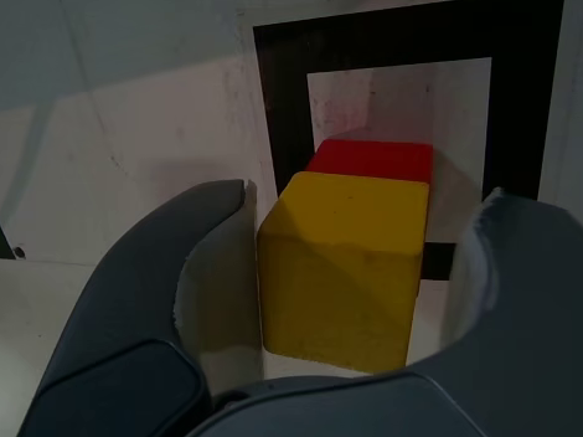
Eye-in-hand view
is point 40,114 nearer to camera compared to the red cube at 372,159
A) Yes
B) No
Answer: B
what is distance of point 560,134 to the camera
A) 16.8 centimeters
B) 11.4 centimeters
Answer: A
From the camera's point of view, is the yellow cube at 347,270 more than 5 centimeters away?
A) Yes
B) No
Answer: A
